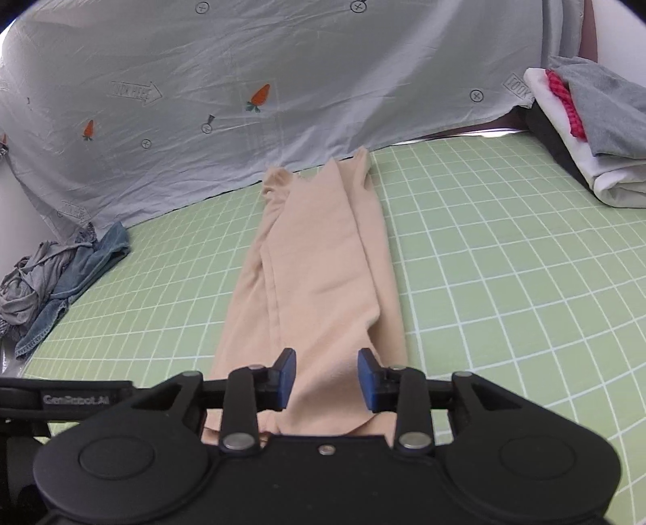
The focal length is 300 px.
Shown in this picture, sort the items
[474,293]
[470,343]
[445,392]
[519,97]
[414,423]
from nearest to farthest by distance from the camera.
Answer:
[414,423], [445,392], [470,343], [474,293], [519,97]

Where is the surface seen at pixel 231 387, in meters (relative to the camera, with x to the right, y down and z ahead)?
(-0.028, 0.032, 0.080)

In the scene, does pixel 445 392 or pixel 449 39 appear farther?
pixel 449 39

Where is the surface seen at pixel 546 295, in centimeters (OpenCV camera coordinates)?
(21.6, 1.7, 23.9)

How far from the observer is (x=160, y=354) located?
0.322 meters

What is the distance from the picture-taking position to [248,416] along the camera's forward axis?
0.064 m

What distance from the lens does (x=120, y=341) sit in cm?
36.3

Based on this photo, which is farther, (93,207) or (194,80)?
(93,207)

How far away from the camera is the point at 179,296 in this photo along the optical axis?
1.304 feet

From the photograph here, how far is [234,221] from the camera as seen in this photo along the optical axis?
1.681ft

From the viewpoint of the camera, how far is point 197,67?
0.462m

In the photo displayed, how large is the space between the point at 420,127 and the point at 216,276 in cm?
49.0

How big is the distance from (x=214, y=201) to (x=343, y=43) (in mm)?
431

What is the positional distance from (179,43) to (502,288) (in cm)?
70.0

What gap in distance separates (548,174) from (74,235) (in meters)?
1.292

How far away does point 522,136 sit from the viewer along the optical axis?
1.642 feet

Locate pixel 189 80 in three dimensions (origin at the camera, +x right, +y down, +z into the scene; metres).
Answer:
(-0.294, -0.420, 0.484)

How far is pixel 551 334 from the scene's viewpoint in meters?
0.210

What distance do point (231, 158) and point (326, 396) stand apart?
0.596 metres

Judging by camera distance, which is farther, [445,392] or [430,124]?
[430,124]

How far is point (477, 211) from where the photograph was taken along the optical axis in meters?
0.356

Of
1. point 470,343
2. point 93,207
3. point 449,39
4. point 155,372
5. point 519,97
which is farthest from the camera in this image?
point 93,207

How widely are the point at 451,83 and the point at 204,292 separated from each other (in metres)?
0.588
